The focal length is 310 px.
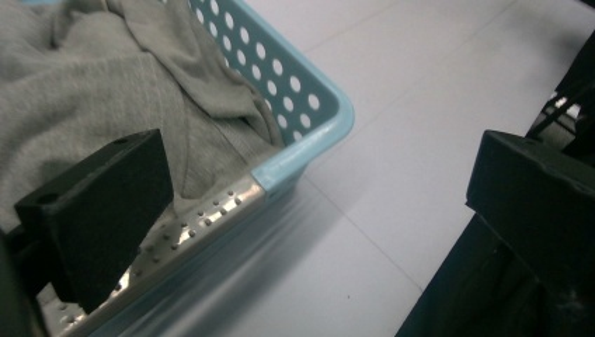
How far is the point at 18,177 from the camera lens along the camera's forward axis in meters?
0.121

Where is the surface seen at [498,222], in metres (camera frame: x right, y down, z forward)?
(0.052, 0.014, 0.078)

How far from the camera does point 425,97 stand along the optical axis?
0.939 feet

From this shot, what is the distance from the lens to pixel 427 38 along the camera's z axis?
337 millimetres

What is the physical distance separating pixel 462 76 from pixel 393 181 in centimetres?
16.9

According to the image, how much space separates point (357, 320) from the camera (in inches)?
6.97

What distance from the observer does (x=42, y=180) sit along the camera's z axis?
125mm

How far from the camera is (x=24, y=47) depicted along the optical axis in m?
0.152

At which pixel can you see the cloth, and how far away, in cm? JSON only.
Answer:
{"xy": [86, 84], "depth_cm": 14.1}

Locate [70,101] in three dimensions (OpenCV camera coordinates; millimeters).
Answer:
(-102, -30, 136)

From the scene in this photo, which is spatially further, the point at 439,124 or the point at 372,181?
the point at 439,124

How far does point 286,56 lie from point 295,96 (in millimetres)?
21

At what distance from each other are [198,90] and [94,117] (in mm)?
54

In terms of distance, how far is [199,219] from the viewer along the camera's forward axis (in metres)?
0.103

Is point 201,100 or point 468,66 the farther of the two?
point 468,66

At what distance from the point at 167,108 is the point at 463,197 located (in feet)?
0.723

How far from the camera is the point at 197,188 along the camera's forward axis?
0.535 feet

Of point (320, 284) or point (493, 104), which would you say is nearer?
point (320, 284)
